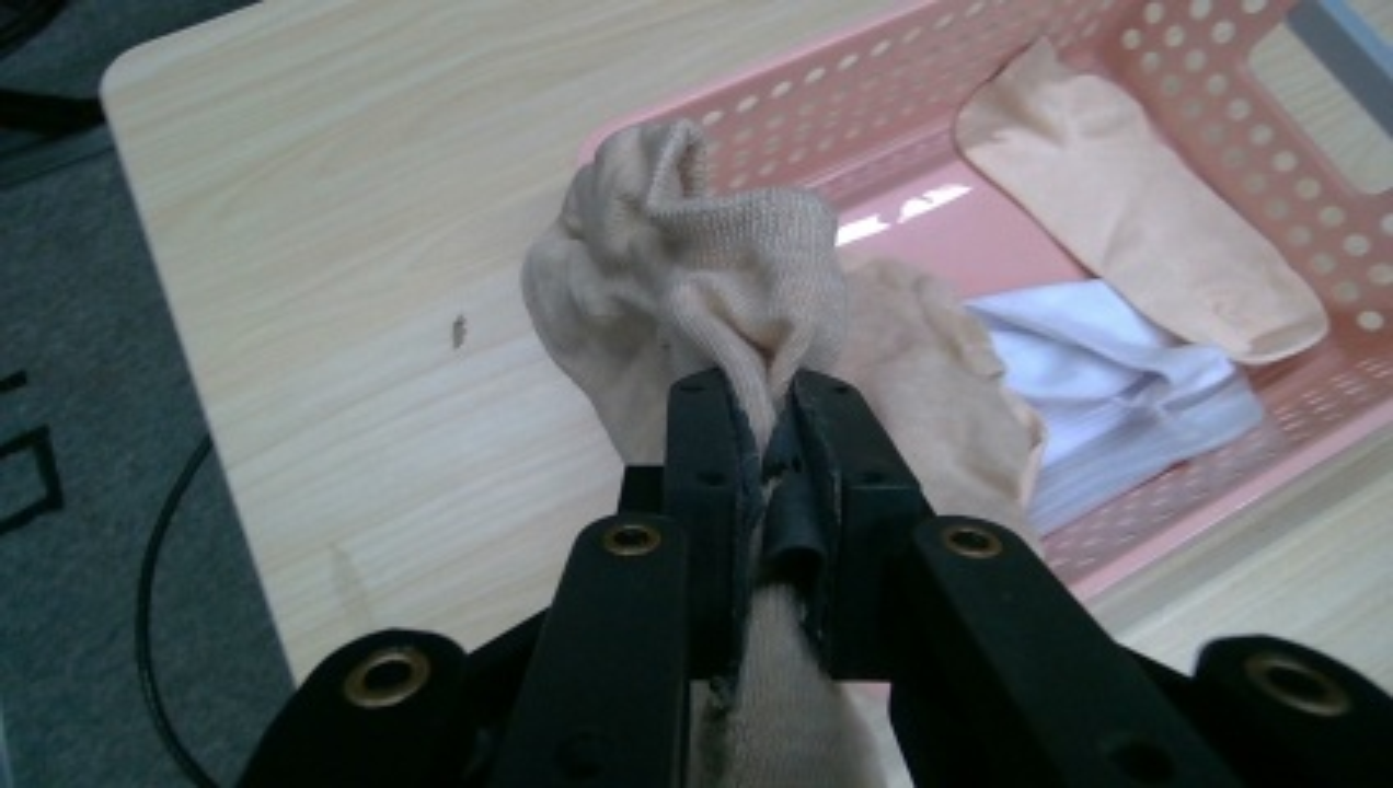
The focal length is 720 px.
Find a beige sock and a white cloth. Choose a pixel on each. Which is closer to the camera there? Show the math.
Beige sock: pixel (1056, 139), depth ≈ 34.3 cm
White cloth: pixel (1144, 402), depth ≈ 27.8 cm
Depths: 27.8 < 34.3
Answer: white cloth
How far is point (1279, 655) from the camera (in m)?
0.059
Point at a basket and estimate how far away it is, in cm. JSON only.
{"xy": [829, 123], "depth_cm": 30.9}
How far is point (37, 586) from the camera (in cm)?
90.4
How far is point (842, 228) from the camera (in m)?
0.332
